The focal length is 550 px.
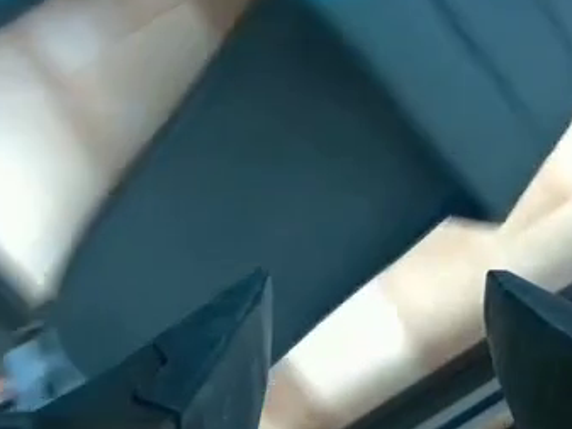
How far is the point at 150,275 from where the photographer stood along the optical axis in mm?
186

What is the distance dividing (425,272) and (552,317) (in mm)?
134

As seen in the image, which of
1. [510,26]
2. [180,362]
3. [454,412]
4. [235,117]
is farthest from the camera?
[454,412]

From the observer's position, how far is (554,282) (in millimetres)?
225

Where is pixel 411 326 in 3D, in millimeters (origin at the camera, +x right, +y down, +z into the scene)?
(52, 46, 222)

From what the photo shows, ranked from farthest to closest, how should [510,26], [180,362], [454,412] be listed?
[454,412] → [510,26] → [180,362]

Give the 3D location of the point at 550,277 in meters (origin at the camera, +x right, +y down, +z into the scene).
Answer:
(0.113, 0.027, 0.224)

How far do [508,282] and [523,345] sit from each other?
13 millimetres

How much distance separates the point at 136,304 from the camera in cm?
18.8

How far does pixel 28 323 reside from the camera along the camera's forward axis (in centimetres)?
19.3

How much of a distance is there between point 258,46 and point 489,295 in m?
0.098

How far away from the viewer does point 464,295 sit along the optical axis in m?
0.220

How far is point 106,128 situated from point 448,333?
0.505ft

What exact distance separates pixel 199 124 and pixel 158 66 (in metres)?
0.021

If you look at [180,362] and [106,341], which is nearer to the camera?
[180,362]

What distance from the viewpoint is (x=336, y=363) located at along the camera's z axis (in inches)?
8.77

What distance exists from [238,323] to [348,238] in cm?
10.9

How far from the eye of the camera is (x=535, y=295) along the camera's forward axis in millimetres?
89

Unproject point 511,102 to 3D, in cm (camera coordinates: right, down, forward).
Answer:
(6.0, -3.0, 14.1)

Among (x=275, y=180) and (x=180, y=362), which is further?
(x=275, y=180)

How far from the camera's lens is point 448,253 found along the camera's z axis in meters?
0.212

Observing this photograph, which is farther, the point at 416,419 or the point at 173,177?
the point at 416,419

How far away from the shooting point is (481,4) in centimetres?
13.1
